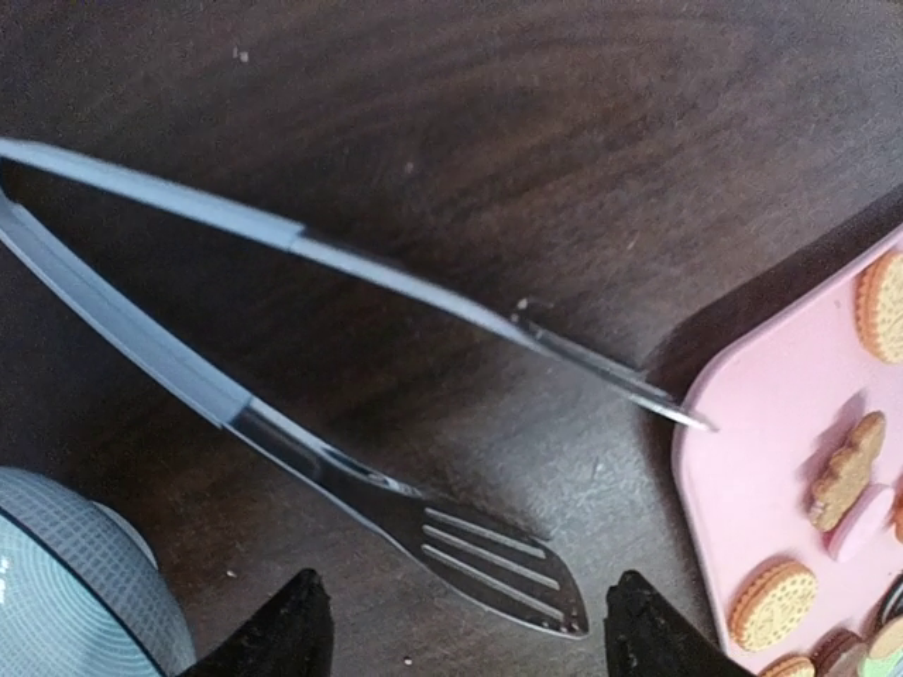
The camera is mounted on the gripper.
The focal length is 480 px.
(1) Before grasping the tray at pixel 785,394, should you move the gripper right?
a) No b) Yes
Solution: b
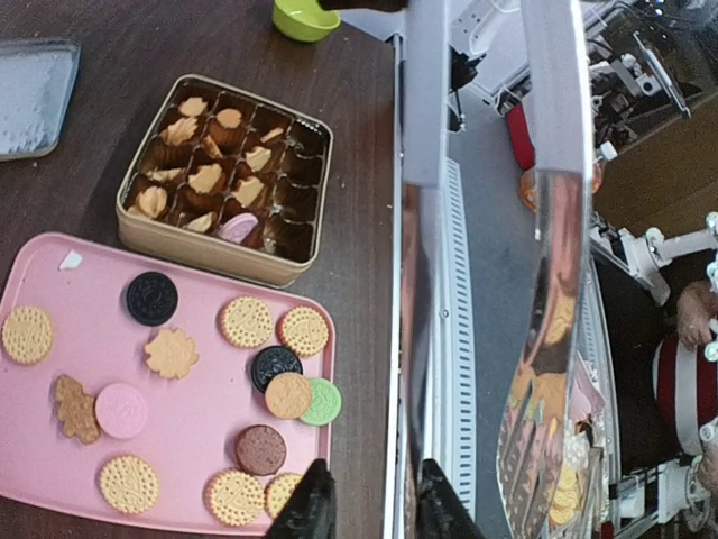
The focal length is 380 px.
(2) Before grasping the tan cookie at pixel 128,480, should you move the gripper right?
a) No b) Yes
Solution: a
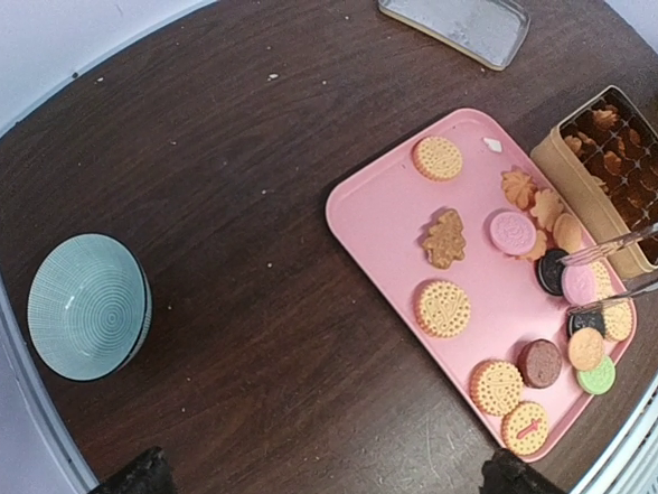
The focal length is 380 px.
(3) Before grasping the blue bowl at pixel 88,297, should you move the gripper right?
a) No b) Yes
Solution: a
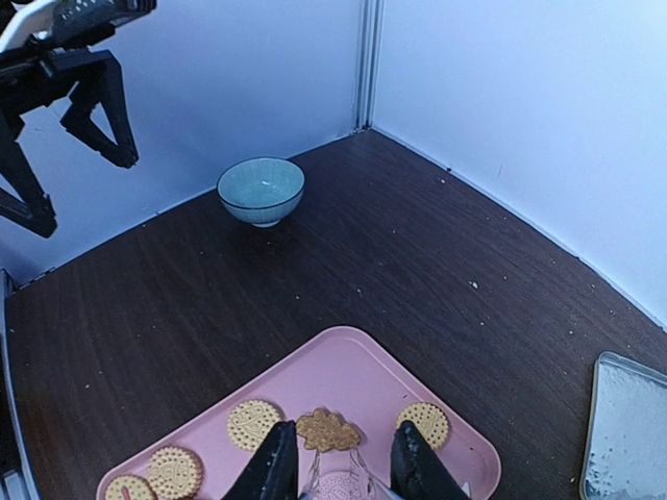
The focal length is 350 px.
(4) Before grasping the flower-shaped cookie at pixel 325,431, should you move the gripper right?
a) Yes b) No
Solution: b
